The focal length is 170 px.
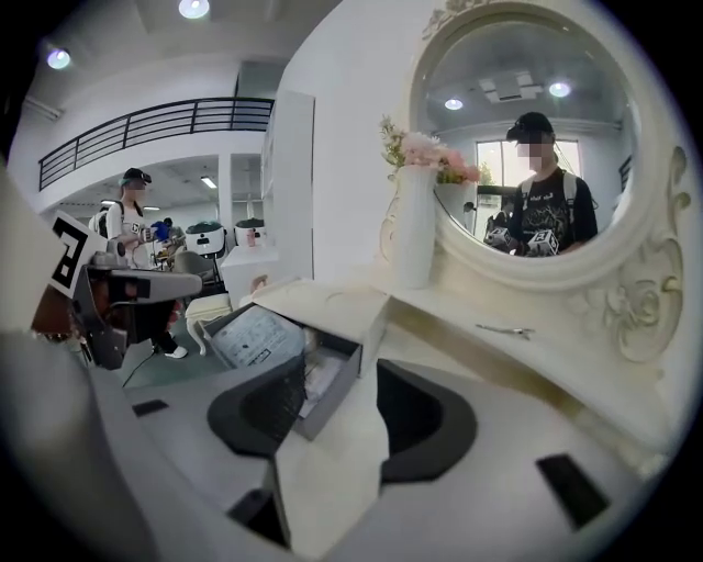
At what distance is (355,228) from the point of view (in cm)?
62.9

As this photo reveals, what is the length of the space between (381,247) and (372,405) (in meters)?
0.41

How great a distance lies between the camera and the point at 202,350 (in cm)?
105.8

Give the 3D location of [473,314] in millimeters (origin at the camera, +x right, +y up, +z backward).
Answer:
(212, -57, -225)

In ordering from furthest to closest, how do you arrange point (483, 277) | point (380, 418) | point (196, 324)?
point (196, 324)
point (483, 277)
point (380, 418)

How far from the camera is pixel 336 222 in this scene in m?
0.77

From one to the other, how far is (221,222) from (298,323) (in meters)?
3.31

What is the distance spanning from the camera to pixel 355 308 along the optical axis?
28.1cm

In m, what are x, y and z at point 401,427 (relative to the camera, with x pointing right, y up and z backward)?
(0.034, -0.087, -0.074)

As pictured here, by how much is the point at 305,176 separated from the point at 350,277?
0.89 meters

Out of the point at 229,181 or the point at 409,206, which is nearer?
the point at 409,206

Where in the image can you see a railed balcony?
(153, 122)

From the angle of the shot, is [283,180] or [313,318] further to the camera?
[283,180]

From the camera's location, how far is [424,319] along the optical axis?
36.7cm

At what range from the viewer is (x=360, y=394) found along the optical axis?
199 millimetres

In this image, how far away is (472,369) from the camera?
22.1cm

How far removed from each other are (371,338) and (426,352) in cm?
12.6

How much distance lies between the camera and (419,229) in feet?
0.96
